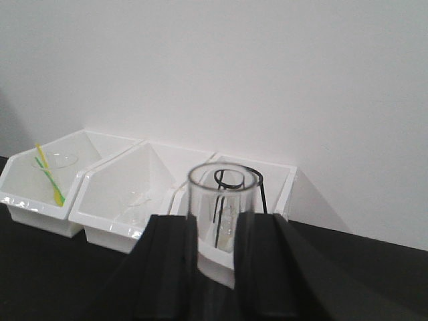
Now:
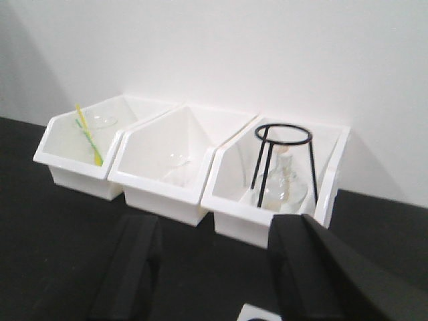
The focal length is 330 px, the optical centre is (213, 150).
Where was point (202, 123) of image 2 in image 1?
[163, 159]
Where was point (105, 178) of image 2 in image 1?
[66, 219]
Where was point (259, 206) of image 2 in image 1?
[216, 244]
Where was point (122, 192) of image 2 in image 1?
[82, 230]
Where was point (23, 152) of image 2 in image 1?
out of view
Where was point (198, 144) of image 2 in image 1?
[159, 179]
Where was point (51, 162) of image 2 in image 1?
[10, 201]
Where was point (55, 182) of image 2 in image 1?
[12, 219]
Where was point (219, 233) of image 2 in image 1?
hidden
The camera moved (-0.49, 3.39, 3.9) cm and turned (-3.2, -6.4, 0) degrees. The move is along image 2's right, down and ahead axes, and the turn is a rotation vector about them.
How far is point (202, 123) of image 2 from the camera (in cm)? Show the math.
Same point in image 1: (163, 159)
Lens distortion: small
Corrected for the turn = (163, 159) rotated by (3.2, 6.4, 0) degrees = (200, 141)
Parallax in y = 141 - 123 = 18 px
Pixels from centre = 141 - 150 = -9 px
Depth = (focal length × move down - pixels from centre × move ahead) / parallax = (330 × 3.39 - (-9) × 3.9) / 18 = (1118.7 - (-35.1)) / 18 = 1153.8 / 18 = 64.1 cm
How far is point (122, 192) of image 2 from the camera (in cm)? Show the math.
Same point in image 1: (82, 230)
Lens distortion: small
Corrected for the turn = (82, 230) rotated by (3.2, 6.4, 0) degrees = (124, 208)
Parallax in y = 208 - 192 = 16 px
Pixels from centre = 208 - 150 = 58 px
Depth = (focal length × move down - pixels from centre × move ahead) / parallax = (330 × 3.39 - 58 × 3.9) / 16 = (1118.7 - 226.2) / 16 = 892.5 / 16 = 55.8 cm
